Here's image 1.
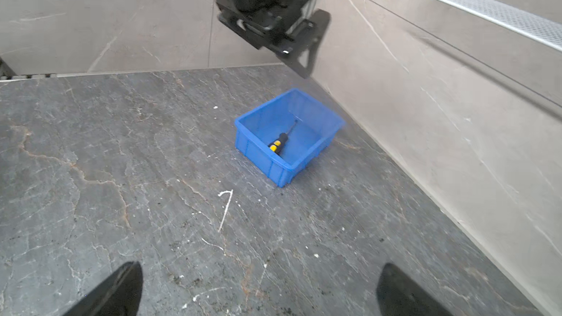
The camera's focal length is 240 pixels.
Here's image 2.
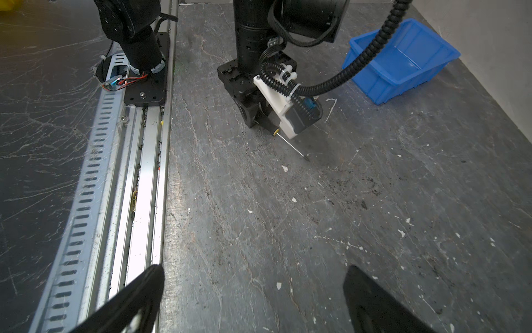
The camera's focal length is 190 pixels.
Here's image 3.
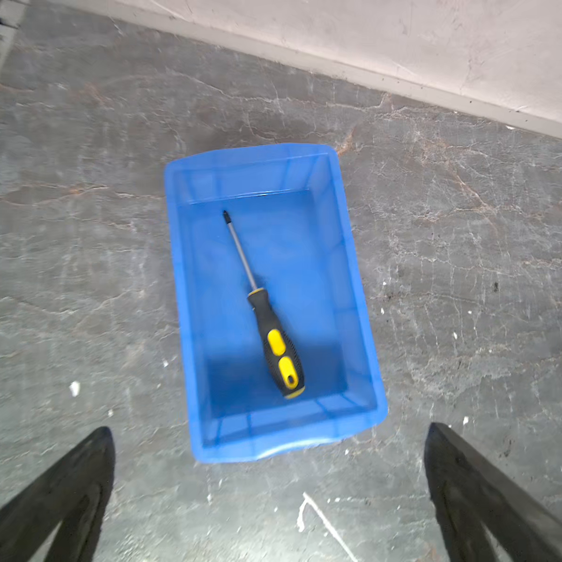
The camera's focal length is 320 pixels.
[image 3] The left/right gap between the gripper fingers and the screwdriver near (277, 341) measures 0.3 in right.
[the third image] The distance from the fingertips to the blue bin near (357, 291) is 6.0 in.
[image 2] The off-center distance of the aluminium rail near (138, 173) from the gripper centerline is 7.4 in left.
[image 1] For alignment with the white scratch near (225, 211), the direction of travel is left.
